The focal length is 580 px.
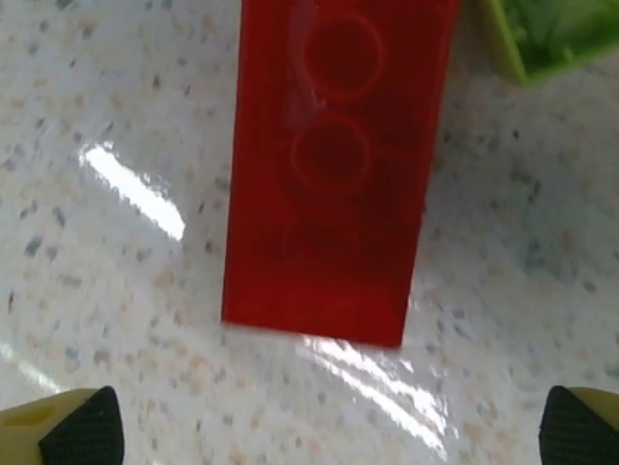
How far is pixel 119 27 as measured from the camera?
111mm

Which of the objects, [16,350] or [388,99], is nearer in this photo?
[388,99]

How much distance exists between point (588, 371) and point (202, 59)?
0.10 metres

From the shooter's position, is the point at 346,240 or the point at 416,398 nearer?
the point at 346,240

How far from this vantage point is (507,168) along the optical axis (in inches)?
4.31

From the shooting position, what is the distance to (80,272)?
0.13 meters

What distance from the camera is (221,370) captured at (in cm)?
13.3

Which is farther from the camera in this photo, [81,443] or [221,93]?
[221,93]

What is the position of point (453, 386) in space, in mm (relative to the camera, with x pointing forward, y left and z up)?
(126, -31, -33)

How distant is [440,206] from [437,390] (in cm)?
4.2

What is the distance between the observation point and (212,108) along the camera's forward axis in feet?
0.37

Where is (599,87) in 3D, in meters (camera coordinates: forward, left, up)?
(0.102, -0.053, 0.026)

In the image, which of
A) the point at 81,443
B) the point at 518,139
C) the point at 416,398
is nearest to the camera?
the point at 81,443

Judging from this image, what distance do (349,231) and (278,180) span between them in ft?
0.05

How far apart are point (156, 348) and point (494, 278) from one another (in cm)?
7.7

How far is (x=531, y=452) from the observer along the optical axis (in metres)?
0.13

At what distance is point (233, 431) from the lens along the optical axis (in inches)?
5.45

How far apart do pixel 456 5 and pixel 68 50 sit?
7.7 cm

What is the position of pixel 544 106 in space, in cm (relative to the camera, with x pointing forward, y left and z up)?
(10.5, -4.4, 2.3)

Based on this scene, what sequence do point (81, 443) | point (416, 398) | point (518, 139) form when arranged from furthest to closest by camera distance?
point (416, 398)
point (518, 139)
point (81, 443)

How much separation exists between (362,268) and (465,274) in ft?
0.10

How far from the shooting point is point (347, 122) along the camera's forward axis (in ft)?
0.29

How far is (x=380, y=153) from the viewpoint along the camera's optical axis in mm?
89
